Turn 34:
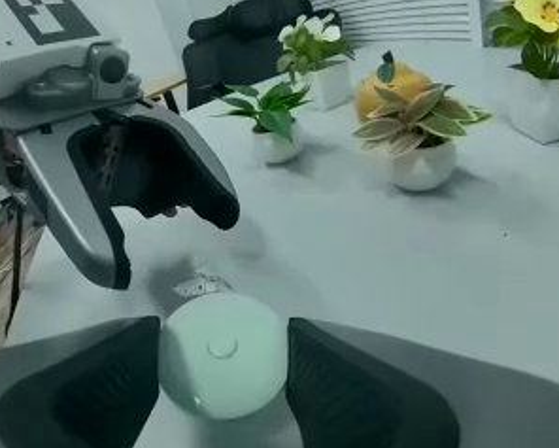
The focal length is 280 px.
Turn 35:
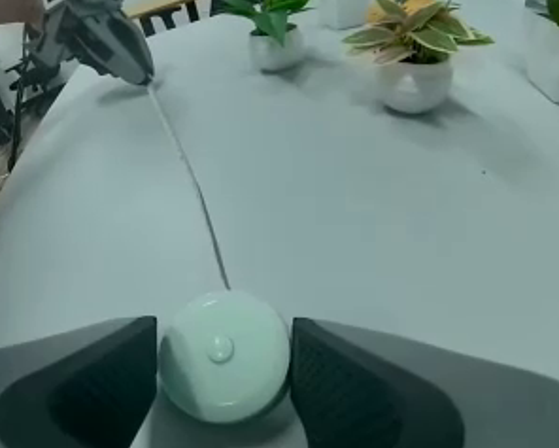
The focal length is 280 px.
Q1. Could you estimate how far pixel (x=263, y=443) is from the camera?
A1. 93 millimeters

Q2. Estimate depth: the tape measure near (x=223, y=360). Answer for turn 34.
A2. 102 millimeters

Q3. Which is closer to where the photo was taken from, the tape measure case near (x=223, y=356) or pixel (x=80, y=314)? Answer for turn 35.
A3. the tape measure case near (x=223, y=356)

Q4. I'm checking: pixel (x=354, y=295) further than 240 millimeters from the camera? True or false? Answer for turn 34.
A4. false

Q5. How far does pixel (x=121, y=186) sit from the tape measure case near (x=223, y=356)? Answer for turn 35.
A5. 155 millimeters

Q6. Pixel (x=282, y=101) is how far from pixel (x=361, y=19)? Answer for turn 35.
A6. 268 millimeters

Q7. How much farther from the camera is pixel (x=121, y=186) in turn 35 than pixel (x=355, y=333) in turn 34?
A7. 106 millimeters

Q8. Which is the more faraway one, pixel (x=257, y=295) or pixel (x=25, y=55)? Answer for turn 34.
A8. pixel (x=257, y=295)

